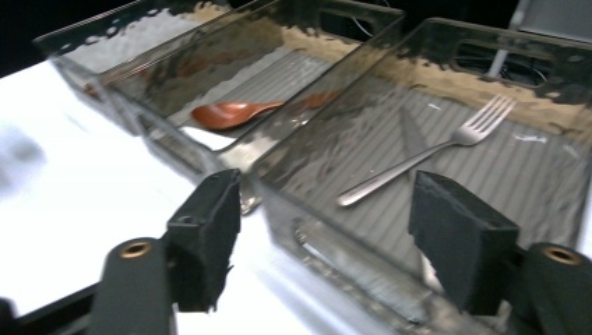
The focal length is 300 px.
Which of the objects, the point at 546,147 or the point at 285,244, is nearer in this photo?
the point at 285,244

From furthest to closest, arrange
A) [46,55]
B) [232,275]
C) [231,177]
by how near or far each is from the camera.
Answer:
[46,55] → [232,275] → [231,177]

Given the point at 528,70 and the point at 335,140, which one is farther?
the point at 528,70

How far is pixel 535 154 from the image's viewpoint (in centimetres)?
26.7

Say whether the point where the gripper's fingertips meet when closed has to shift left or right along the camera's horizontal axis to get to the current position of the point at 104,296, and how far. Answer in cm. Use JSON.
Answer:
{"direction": "left", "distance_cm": 4.2}

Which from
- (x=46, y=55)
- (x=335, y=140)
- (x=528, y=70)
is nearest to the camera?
(x=335, y=140)

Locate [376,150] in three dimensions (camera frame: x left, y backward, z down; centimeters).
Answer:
(-7.6, -28.7, -1.6)

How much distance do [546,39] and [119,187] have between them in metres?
0.40

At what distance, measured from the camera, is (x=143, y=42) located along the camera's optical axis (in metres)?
0.44

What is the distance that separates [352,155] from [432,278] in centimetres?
12.6

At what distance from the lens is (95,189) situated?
0.28m

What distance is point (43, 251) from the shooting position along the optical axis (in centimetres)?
24.2

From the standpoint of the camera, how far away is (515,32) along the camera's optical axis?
0.870 ft

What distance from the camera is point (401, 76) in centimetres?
32.3

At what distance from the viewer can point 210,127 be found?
0.31m

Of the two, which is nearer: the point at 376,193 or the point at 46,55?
the point at 376,193

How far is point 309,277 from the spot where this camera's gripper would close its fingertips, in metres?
0.12

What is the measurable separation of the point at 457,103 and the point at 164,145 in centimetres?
30.0

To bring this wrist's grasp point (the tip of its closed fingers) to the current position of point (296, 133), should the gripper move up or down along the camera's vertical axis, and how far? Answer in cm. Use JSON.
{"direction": "up", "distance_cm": 2.9}

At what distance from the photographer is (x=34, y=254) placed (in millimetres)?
242

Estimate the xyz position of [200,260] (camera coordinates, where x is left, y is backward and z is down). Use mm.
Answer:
(21, -68, 21)

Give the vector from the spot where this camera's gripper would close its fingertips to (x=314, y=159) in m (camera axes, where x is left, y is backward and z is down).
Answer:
(-0.007, -0.134, -0.013)

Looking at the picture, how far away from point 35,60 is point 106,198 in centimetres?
48.6

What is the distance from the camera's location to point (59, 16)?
0.60 meters

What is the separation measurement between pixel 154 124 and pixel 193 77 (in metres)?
0.12

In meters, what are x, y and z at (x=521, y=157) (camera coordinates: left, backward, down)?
(-0.199, -0.265, -0.009)

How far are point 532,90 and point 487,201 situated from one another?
13.0 centimetres
